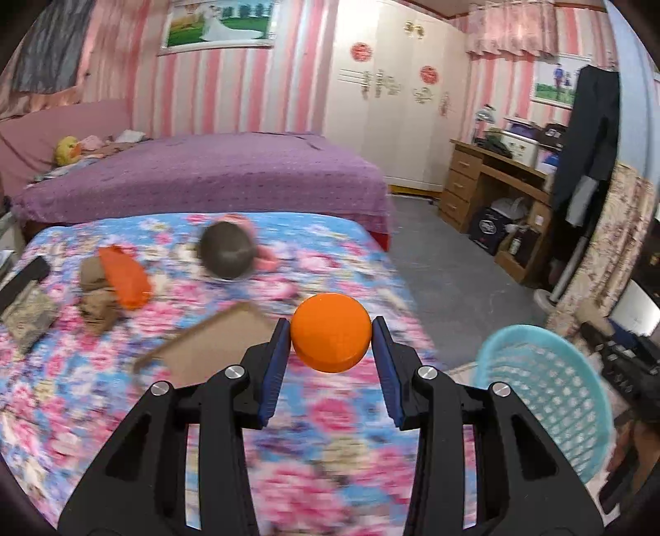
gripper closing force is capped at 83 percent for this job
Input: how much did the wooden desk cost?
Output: i can't tell what the desk cost from a photo.
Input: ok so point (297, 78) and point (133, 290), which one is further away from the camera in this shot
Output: point (297, 78)
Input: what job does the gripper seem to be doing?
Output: picking up or moving a round orange object
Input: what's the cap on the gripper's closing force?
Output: 83 percent
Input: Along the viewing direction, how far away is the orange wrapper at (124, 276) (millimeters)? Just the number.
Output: 236
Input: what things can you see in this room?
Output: there's a round orange object in a black gripper, a floral-covered surface with a mug, a tray and some crumpled items on it, a blue basket, a bed with a purple cover, a white wardrobe and a wooden desk.
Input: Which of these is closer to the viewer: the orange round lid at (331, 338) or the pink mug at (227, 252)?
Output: orange round lid
